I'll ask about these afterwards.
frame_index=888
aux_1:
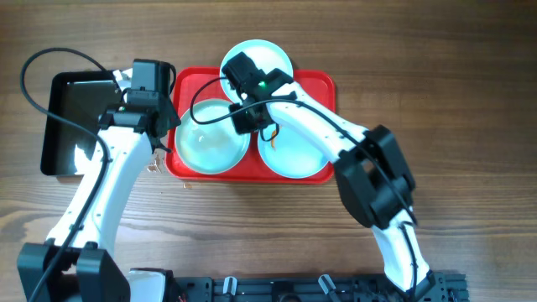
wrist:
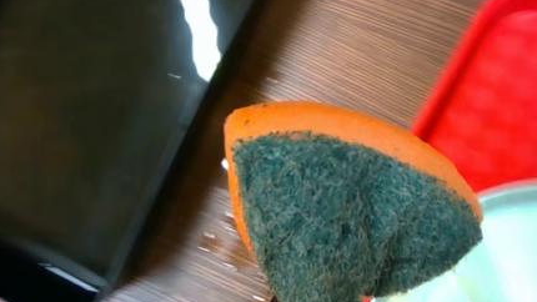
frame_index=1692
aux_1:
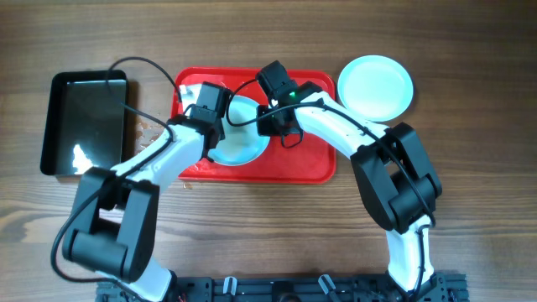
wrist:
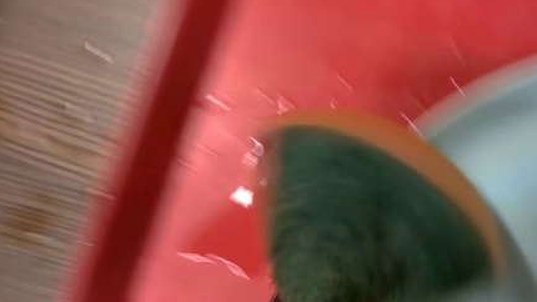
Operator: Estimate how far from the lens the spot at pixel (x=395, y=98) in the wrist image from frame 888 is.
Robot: 231 millimeters
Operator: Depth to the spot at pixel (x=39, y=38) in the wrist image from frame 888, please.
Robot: 281 millimeters
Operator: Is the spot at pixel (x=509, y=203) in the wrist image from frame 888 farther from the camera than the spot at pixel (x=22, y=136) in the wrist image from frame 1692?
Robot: Yep
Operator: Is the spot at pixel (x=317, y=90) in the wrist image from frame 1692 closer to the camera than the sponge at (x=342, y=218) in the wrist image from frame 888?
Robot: Nope
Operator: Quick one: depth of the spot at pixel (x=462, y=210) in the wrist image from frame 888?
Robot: 80 millimeters
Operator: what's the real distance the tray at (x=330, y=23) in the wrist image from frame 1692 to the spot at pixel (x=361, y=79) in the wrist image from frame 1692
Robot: 21 millimeters
